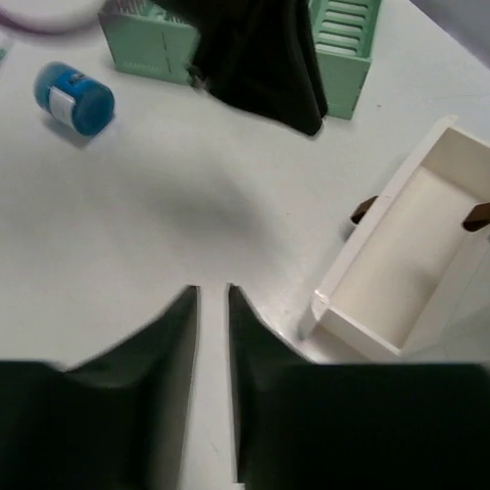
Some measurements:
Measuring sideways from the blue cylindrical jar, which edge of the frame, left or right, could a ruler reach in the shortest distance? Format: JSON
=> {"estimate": "left"}
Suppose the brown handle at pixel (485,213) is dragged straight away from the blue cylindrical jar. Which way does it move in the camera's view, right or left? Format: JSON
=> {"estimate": "right"}
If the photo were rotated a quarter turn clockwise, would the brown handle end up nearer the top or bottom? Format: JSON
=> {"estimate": "bottom"}
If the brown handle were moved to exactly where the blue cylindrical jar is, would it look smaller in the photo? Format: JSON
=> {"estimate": "yes"}
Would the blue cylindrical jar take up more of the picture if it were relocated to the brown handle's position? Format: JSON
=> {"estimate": "yes"}
